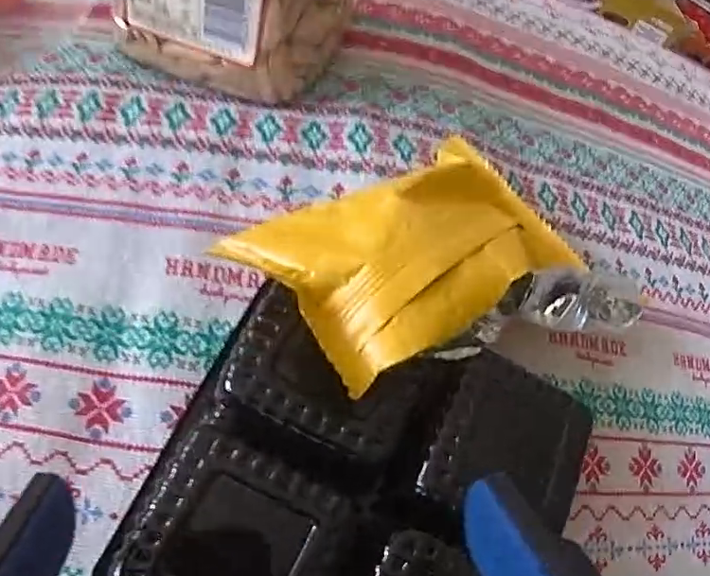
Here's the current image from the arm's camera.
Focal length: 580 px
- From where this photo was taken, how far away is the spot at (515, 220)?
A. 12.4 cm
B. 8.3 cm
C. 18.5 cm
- C.
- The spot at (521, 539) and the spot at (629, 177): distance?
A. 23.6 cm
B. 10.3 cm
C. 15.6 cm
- A.
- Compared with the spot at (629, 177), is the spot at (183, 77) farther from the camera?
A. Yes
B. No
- B.
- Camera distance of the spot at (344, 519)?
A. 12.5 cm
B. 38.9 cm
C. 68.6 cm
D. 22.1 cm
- A.
